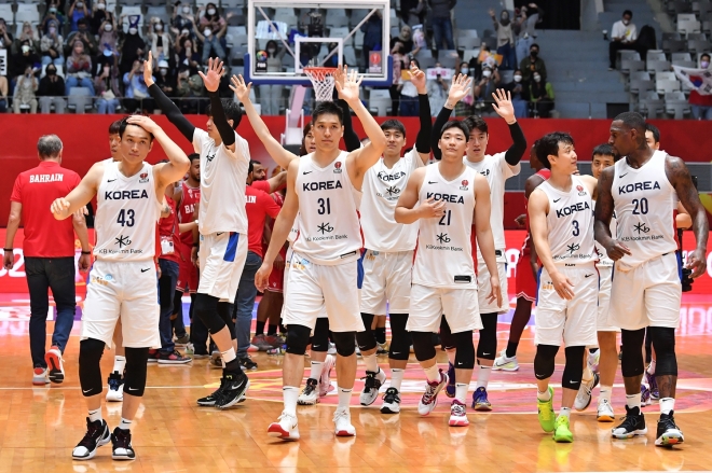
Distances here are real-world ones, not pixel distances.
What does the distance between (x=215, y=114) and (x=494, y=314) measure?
2951 millimetres

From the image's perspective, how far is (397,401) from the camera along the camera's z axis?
8266 mm

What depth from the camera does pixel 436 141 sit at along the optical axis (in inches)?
337

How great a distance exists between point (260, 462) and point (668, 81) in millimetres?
20476

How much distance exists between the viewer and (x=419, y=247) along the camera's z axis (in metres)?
7.96

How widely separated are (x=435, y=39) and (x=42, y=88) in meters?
9.32

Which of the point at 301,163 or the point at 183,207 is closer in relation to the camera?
the point at 301,163

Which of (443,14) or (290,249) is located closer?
(290,249)

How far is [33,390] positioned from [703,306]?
12051 millimetres

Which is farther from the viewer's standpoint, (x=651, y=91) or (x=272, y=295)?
(x=651, y=91)

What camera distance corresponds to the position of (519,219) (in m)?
10.8

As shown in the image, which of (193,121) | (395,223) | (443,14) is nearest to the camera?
(395,223)

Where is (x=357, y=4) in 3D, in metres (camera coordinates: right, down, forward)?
(0.03, -4.05, 17.14)

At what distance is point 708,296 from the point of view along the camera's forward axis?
18375 mm

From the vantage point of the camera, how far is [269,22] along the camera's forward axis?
17.8m

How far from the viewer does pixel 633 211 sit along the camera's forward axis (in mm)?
7297

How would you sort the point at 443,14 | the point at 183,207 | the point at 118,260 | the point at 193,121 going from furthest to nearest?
1. the point at 443,14
2. the point at 193,121
3. the point at 183,207
4. the point at 118,260

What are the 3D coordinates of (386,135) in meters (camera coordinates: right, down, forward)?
(0.27, -0.91, 8.78)

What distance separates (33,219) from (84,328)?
12.0 ft

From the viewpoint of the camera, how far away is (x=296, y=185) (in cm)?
743

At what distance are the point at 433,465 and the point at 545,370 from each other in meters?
1.42

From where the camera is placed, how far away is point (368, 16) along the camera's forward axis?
18.2m

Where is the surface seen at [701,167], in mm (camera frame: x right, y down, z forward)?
(7604, -1519, 21609)
